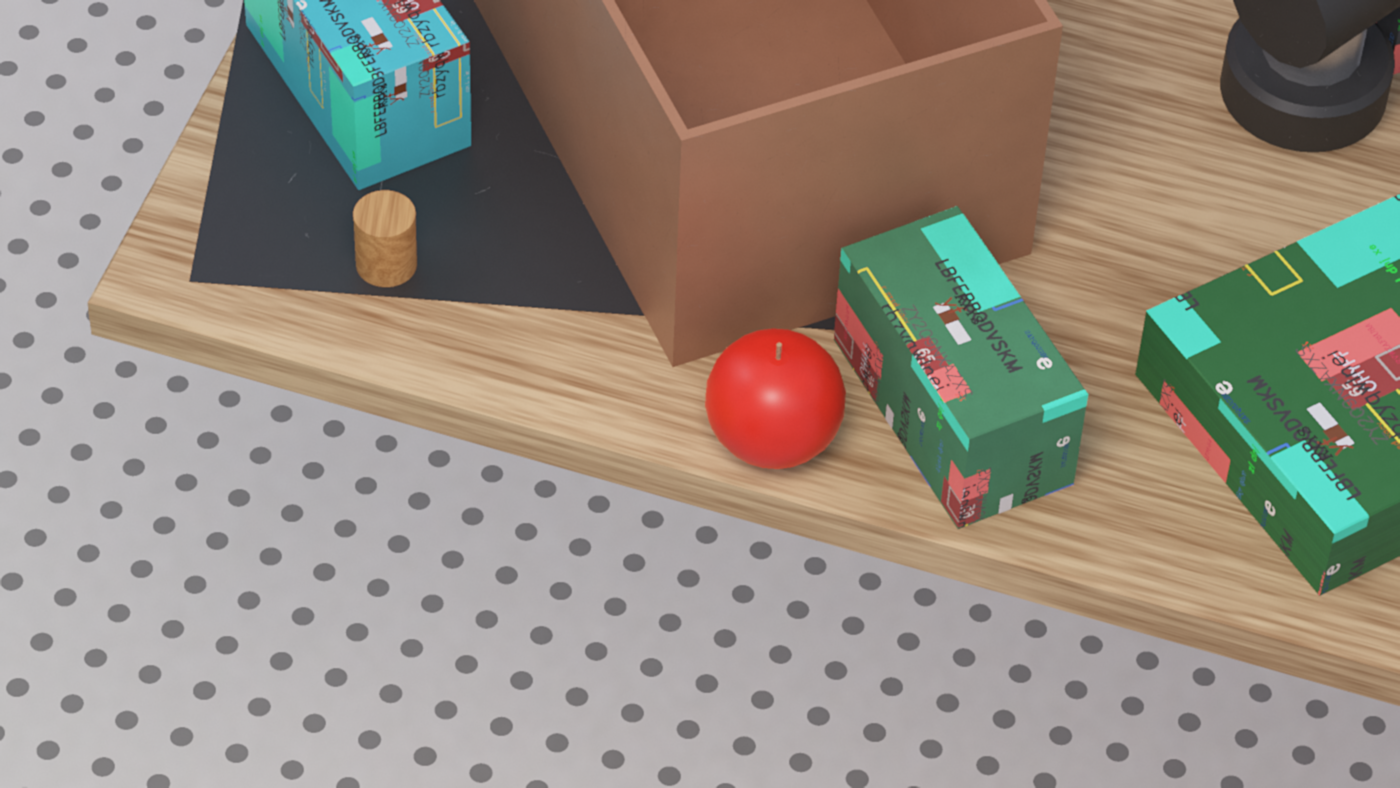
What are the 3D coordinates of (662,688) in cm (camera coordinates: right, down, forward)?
(-2.6, 20.7, 304.3)

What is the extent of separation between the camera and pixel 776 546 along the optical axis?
122.97 inches

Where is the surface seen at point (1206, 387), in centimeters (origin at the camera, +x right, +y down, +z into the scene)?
(24.7, -0.3, 210.9)

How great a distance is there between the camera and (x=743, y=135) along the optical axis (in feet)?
6.729

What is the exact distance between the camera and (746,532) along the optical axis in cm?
313.1

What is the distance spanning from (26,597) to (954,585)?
662 millimetres

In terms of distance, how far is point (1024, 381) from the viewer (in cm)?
207.5

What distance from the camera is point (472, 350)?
217.1cm

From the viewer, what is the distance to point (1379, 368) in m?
2.114

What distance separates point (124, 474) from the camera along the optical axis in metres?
3.147

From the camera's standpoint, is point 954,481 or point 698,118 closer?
point 954,481

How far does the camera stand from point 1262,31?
223.0cm

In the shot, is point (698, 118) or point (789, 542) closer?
point (698, 118)

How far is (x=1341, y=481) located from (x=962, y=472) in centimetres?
18.1

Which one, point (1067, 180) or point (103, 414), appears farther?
point (103, 414)

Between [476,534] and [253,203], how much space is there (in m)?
0.920

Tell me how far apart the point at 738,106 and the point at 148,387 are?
1027 mm

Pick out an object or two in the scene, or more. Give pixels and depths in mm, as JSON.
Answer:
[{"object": "box", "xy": [959, 367], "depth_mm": 2079}]
